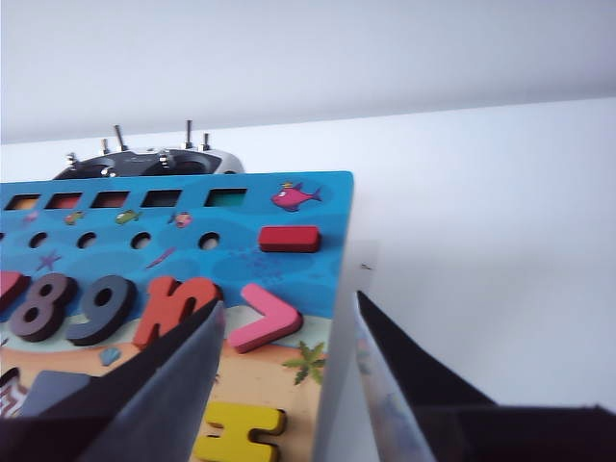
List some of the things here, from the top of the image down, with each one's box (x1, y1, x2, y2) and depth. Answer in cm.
- blue wooden puzzle board: [0, 171, 352, 386], 26.3 cm
- red letter piece: [258, 225, 321, 252], 22.9 cm
- red letter piece: [0, 270, 31, 312], 24.9 cm
- red letter piece: [133, 276, 221, 348], 21.9 cm
- pink puzzle piece: [227, 283, 303, 353], 20.0 cm
- grey puzzle piece: [20, 371, 94, 417], 20.4 cm
- yellow puzzle piece: [193, 401, 286, 462], 17.8 cm

